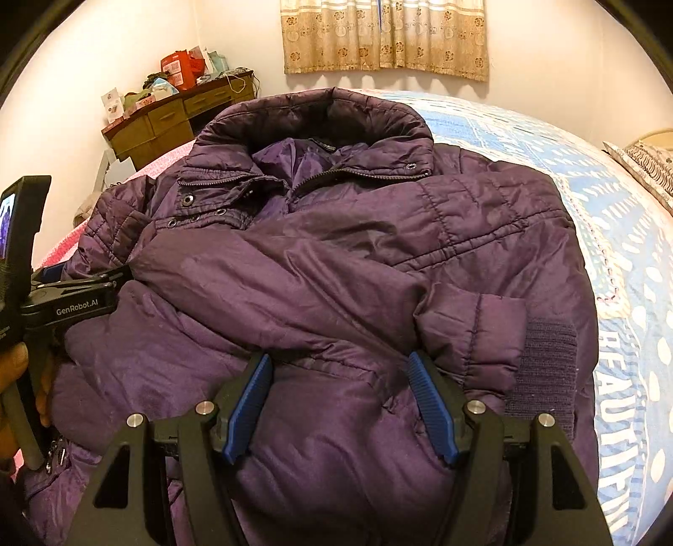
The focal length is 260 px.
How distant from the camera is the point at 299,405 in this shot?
93 mm

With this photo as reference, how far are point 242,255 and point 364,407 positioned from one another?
9.4 centimetres

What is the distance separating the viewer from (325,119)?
0.234m

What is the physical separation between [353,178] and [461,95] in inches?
65.44

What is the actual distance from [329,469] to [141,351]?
0.384 ft

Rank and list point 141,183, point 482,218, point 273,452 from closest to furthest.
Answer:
point 273,452, point 482,218, point 141,183

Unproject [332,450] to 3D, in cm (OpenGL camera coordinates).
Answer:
(-0.2, -5.6, -7.9)

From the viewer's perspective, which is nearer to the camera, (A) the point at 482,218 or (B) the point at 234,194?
(A) the point at 482,218

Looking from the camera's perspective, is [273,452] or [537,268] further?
[537,268]

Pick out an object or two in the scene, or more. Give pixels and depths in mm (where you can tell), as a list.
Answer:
- cluttered brown wooden desk (168, 121): 905 mm
- curtain (385, 35)

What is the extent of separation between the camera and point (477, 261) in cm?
11.5

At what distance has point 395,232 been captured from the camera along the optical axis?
0.403ft

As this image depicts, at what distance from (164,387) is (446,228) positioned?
161mm

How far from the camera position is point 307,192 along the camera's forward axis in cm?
18.2

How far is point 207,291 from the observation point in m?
0.120

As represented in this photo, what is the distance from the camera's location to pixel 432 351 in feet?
0.341

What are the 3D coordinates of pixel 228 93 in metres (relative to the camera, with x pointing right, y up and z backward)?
(-0.719, 1.283, -1.215)

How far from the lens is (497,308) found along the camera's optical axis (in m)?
0.103
